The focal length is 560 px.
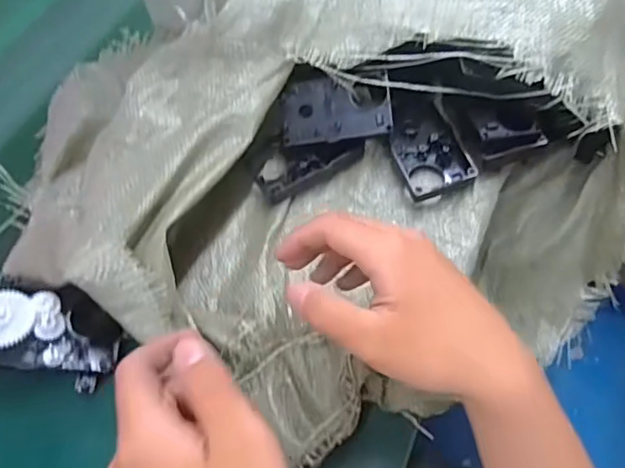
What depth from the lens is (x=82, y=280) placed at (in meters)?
0.38

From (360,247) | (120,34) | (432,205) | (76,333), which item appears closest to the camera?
(360,247)

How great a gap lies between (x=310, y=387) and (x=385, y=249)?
12.1 cm

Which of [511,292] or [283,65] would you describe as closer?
[283,65]

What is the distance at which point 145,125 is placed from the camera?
462 mm

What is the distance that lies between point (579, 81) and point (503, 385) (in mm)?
306

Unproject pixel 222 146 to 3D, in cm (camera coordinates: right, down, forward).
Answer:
(-7.2, -7.1, 45.3)

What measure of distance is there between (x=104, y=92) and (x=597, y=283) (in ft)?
1.68

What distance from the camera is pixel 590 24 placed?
1.561ft

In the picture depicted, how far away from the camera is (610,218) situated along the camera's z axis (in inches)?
19.64

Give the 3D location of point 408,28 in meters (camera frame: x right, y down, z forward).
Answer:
(0.085, -0.182, 0.479)

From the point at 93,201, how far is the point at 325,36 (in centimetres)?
23.9

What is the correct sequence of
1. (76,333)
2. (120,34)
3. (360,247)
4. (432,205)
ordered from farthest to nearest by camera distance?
(120,34) → (432,205) → (76,333) → (360,247)

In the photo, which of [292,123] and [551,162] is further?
[551,162]

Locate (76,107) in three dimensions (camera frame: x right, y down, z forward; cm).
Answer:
(-22.3, -12.1, 54.1)

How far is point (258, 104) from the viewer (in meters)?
0.47

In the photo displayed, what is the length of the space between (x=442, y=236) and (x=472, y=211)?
3.8 cm

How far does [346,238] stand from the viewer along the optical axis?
32.1 cm

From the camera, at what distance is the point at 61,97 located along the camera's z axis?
54.1 cm

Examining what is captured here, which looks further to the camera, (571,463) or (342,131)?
(342,131)

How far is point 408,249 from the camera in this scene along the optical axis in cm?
31.5

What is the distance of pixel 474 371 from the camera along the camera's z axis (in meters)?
0.30

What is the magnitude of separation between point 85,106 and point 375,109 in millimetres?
277
